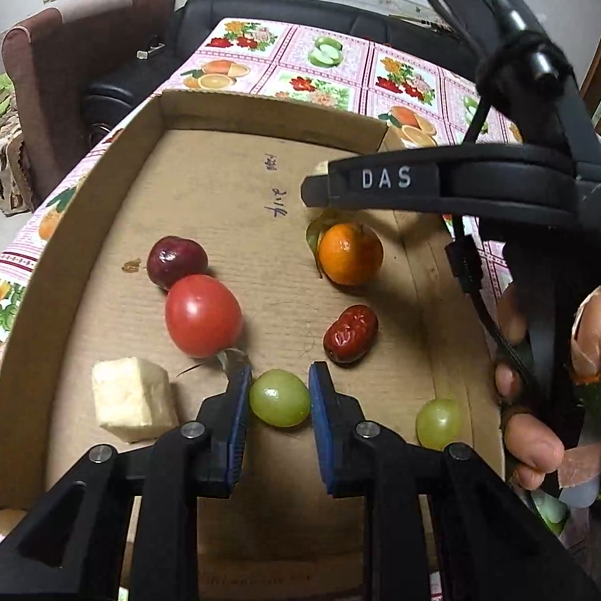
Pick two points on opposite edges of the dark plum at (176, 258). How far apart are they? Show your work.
True span ≈ 2.8 cm
Edge pixels: (147, 272), (202, 247)
Apparent span = sqrt((202 - 147)^2 + (272 - 247)^2) = 60 px
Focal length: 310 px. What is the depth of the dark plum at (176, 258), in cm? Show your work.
Distance from the camera = focal length * true span / apparent span = 310 * 2.8 / 60 = 14.5 cm
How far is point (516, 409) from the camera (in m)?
0.092
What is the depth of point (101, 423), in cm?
8.9
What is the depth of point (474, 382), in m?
0.120
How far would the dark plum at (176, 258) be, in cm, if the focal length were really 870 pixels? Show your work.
Distance from the camera = focal length * true span / apparent span = 870 * 2.8 / 60 = 40.6 cm
